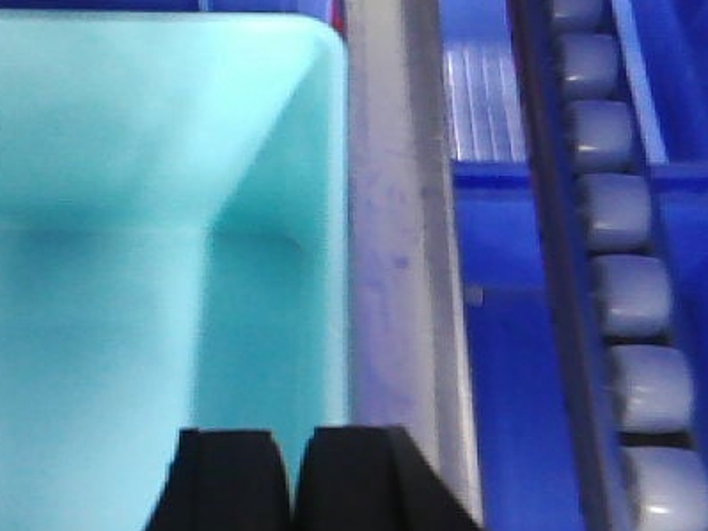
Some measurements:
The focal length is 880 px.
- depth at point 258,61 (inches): 9.4
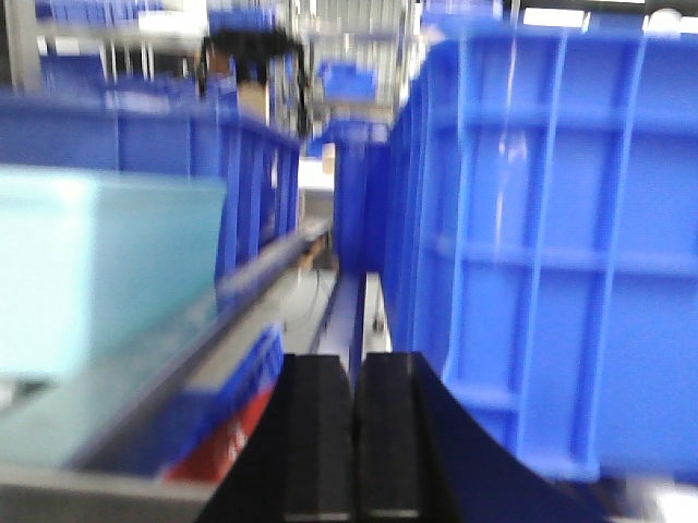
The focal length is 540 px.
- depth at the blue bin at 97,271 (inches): 11.3
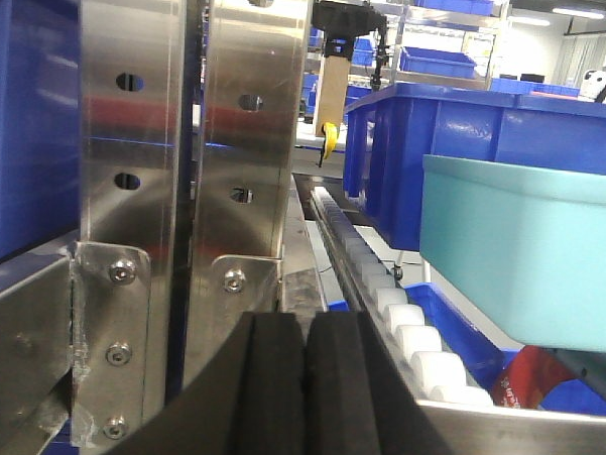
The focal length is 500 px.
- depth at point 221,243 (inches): 10.7
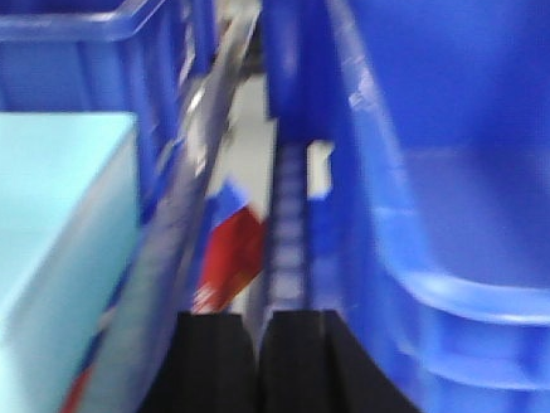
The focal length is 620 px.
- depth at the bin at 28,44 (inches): 16.9
